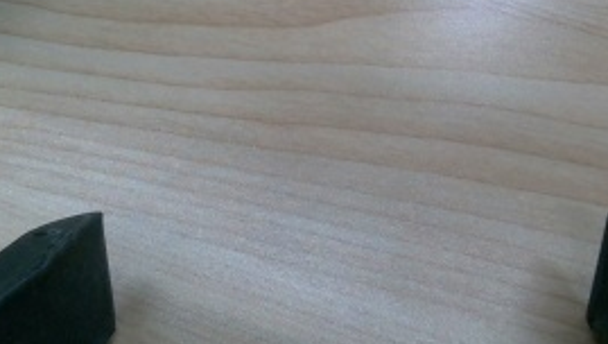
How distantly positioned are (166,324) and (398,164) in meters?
0.061

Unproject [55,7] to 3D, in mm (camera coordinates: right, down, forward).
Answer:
(-69, -45, 138)

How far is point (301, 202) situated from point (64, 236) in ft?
0.165

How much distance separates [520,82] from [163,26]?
0.309 feet

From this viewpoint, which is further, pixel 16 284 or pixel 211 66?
pixel 211 66

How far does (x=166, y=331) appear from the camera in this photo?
9.6 cm

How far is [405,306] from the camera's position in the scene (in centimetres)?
9.7

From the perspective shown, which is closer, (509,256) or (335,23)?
(509,256)

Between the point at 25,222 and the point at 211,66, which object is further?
the point at 211,66

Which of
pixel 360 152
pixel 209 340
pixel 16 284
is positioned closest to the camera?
pixel 16 284

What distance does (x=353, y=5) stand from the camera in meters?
0.138

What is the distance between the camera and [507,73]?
12.6 centimetres

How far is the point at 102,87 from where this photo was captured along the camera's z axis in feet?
0.408

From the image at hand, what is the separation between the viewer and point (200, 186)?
111 mm

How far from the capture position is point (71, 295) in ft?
0.234

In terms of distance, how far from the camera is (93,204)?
0.109m

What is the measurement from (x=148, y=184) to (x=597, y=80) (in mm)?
114

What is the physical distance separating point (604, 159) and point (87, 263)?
0.112 m

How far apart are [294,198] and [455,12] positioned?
7.1cm

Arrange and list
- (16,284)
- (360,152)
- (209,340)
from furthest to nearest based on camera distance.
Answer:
1. (360,152)
2. (209,340)
3. (16,284)

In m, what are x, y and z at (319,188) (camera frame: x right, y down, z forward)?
(0.004, 0.004, 0.110)

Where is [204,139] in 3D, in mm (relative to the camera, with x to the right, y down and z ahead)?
(-23, -8, 117)

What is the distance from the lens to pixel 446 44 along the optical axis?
5.14 inches
